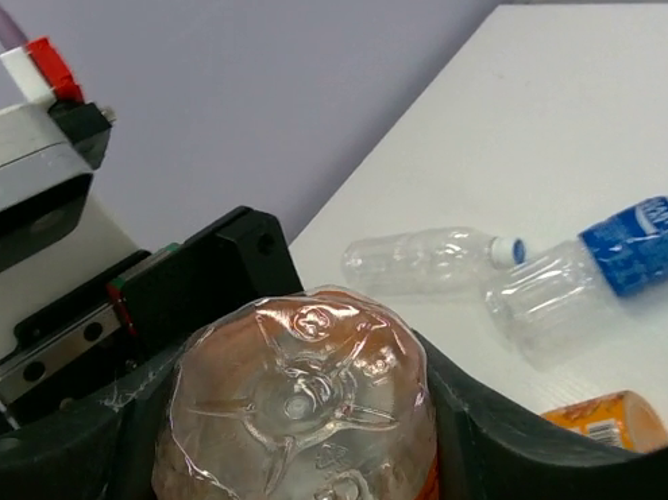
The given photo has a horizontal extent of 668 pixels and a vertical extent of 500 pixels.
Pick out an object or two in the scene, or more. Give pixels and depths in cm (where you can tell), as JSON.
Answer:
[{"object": "clear bottle", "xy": [628, 245]}, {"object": "orange bottle", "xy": [293, 404], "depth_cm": 10.7}]

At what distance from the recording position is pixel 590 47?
662 millimetres

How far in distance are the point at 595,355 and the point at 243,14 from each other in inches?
23.45

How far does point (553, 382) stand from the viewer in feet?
1.47

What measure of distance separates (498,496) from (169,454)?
0.07 metres

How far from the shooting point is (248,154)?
0.80 metres

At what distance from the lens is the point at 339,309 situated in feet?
0.41

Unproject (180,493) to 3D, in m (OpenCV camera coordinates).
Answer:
(-0.029, 0.046, 0.097)

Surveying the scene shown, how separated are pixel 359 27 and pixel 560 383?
0.59 m

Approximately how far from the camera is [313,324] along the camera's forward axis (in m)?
0.12

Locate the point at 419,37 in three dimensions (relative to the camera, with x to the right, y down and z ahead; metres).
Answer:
(0.132, -0.332, 0.848)

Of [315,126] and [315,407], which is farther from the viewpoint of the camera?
[315,126]

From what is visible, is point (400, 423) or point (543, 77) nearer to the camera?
point (400, 423)

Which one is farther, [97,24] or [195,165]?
[195,165]

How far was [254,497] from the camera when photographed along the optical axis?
0.310ft

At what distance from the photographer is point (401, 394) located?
0.11m

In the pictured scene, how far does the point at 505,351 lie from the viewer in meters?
0.49

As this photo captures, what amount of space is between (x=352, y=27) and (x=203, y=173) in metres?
0.31
